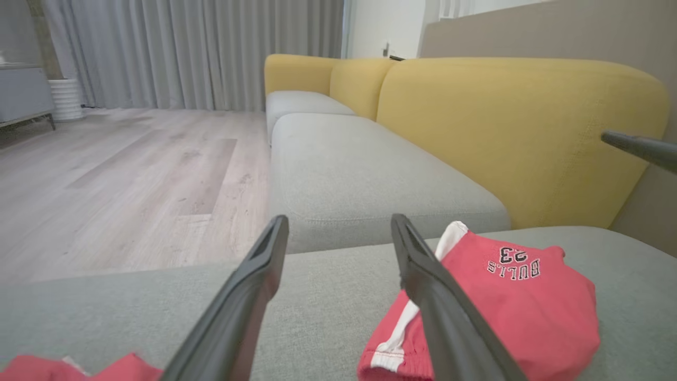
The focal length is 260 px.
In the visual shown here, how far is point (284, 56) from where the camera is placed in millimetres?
2421

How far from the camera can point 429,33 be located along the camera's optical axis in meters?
1.489

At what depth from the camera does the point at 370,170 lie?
660 mm

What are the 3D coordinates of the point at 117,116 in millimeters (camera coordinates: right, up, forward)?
(-2216, 860, 2493)

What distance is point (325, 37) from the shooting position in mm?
3070

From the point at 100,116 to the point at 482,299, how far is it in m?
3.477

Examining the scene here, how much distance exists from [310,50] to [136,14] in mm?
1836

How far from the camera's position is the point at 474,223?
574 millimetres

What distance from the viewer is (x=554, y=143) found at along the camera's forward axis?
0.579m

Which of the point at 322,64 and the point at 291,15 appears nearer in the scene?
the point at 322,64

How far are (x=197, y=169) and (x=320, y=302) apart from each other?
4.903 ft

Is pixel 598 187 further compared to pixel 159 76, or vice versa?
pixel 159 76

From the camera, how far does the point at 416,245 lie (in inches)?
3.67

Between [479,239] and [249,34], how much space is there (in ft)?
11.144

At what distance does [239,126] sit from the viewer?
2.451m

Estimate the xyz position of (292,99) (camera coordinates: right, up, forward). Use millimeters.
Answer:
(-324, 722, 1805)

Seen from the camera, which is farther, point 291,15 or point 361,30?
point 291,15

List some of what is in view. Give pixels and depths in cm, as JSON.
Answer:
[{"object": "shorts", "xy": [518, 301], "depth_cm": 23.7}, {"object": "wooden floor", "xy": [122, 174], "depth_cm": 135.2}, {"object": "yellow backrest", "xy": [518, 133], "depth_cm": 66.1}]
